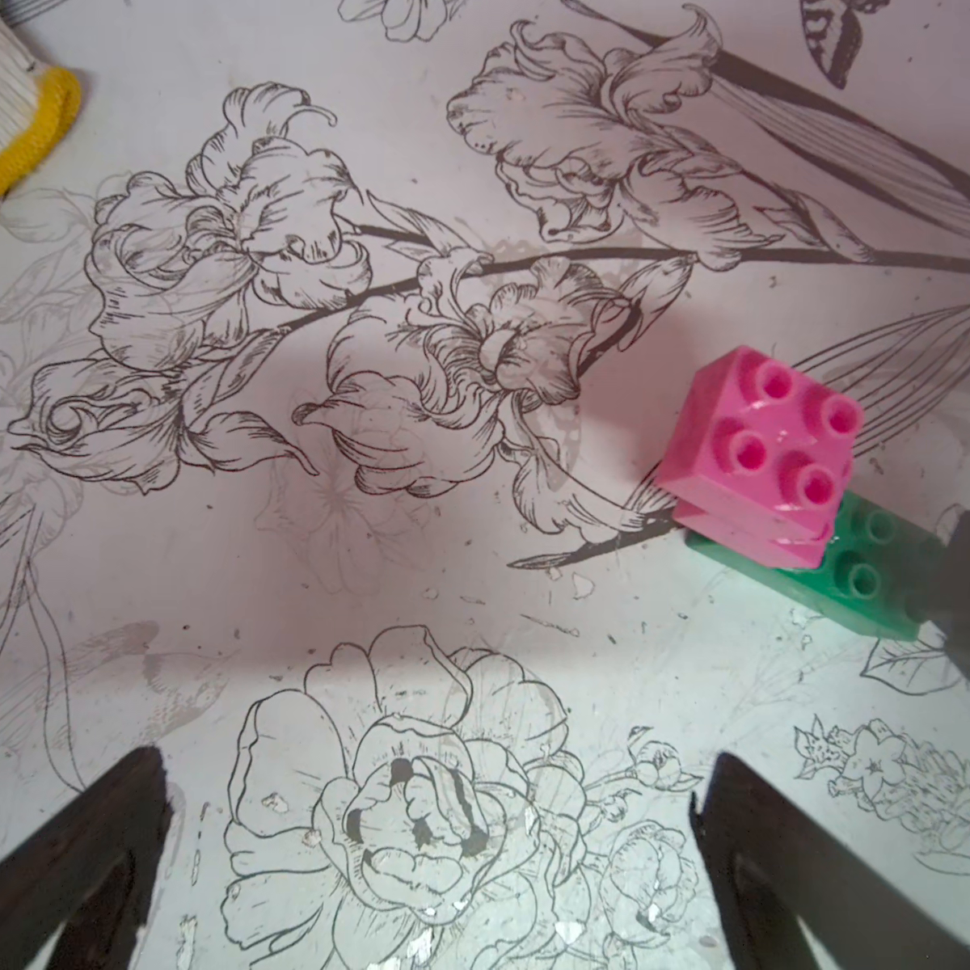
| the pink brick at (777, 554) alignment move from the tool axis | right by 3.4 inches; up by 0.3 inches |
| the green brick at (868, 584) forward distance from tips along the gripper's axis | 2.5 inches |
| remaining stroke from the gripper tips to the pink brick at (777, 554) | 2.1 inches |
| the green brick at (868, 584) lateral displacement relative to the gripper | right by 4.9 inches |
